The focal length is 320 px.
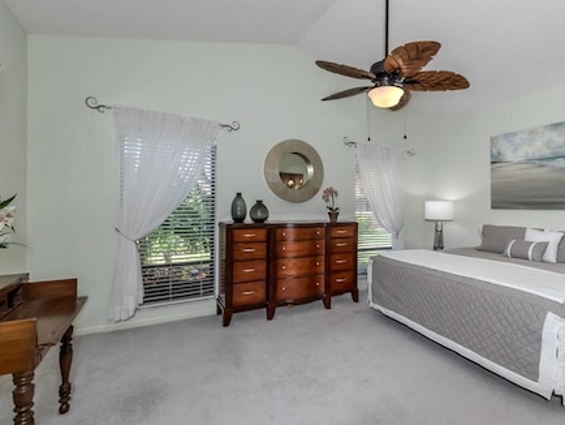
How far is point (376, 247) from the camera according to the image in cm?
472

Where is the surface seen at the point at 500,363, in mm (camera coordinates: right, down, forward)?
(1527, 1051, 1987)

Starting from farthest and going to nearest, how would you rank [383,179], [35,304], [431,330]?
[383,179], [431,330], [35,304]

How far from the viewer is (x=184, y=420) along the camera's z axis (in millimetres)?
1962

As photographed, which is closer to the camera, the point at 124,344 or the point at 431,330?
the point at 431,330

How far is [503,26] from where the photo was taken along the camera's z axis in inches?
110

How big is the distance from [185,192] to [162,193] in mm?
223

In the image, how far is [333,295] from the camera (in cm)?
383

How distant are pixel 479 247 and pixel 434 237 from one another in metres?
1.02

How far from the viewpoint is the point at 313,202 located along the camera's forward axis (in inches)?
167

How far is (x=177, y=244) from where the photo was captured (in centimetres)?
375

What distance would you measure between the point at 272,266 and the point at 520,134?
3.41m

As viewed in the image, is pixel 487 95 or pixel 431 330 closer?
pixel 431 330

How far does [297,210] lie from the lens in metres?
4.17

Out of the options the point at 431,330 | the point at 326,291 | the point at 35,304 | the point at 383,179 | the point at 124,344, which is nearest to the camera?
the point at 35,304

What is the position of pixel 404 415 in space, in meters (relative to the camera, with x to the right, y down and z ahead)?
(0.74, 1.22, 1.80)

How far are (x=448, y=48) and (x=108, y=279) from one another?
14.0ft

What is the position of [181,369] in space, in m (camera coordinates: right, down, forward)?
(-0.75, 1.23, 2.60)

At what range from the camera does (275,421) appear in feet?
6.11

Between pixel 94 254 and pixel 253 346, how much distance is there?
73.3 inches

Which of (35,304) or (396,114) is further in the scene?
(396,114)

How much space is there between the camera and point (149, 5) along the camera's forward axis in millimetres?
2995

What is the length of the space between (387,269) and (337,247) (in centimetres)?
73
